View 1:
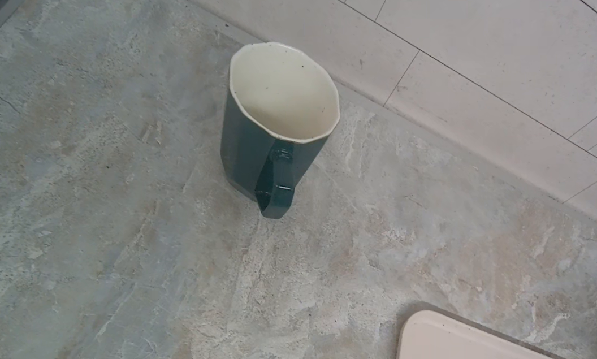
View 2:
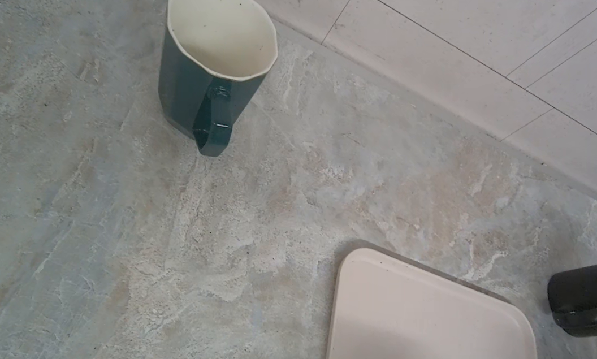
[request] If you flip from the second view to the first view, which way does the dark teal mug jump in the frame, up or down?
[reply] Down
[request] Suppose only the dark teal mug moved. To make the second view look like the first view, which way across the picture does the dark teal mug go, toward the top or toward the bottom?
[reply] Toward the bottom
